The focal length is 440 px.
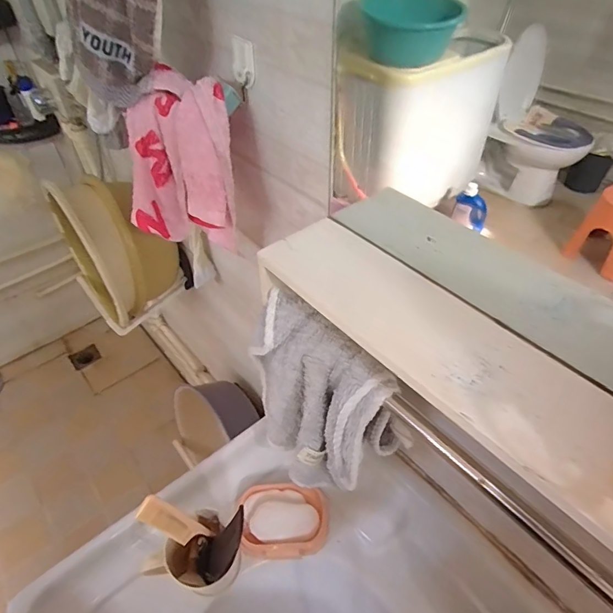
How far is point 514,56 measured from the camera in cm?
226.0

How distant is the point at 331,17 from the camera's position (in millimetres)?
345

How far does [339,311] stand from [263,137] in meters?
0.251

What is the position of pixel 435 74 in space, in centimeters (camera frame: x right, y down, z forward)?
(56.4, -101.7, 191.0)

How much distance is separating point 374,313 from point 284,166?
23.2 cm

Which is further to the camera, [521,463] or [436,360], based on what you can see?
[436,360]

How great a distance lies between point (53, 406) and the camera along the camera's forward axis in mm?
1596

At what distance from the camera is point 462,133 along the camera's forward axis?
224.5 centimetres

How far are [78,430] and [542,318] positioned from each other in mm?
1530

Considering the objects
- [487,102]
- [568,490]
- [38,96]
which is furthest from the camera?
[487,102]

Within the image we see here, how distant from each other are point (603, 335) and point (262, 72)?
399 mm

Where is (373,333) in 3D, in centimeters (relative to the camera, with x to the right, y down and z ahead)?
(5.4, 2.2, 35.6)

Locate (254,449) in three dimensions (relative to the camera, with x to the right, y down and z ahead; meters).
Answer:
(-0.078, 0.214, 0.653)

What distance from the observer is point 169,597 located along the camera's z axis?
560 mm

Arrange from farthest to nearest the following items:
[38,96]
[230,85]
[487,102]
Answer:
[487,102] → [38,96] → [230,85]

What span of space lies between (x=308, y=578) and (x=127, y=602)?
23.6 cm

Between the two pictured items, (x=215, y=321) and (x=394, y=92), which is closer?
(x=215, y=321)

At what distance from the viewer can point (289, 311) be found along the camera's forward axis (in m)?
0.446

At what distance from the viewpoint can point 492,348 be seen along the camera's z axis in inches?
13.44

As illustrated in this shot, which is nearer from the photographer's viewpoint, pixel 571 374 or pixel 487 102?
pixel 571 374

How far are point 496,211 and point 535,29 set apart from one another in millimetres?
911

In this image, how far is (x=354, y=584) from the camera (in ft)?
1.972

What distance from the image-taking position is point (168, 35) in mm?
550
